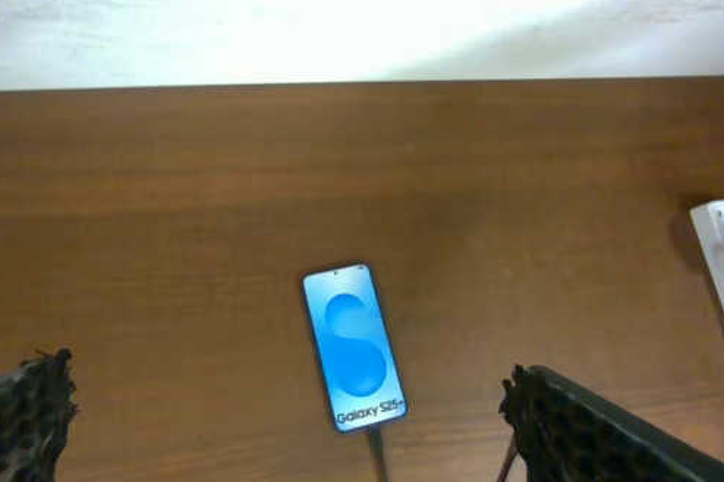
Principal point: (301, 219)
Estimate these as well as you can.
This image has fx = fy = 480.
Report the vector from the camera to the phone as three numbers in cm, with axes x right, y down, z forward.
Answer: 5.3, 12.6, 48.5
